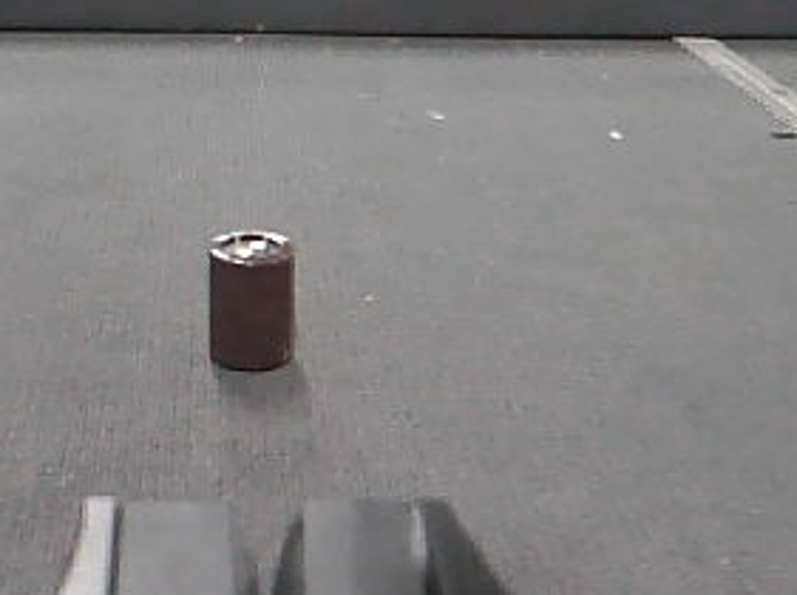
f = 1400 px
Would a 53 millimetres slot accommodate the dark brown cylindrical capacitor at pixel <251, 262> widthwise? yes
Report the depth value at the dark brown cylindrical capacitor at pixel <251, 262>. It's roughly 474 millimetres from the lens.
